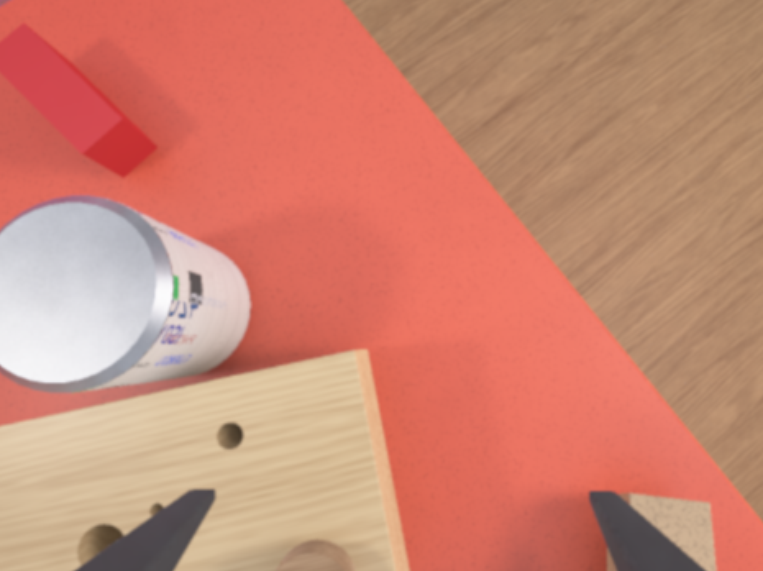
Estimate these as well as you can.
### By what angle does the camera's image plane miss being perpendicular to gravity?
7 deg

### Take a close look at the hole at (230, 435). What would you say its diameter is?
1.1 cm

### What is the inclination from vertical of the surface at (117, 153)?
0 deg

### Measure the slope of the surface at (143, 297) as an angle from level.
0 deg

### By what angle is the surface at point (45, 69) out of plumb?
90 deg

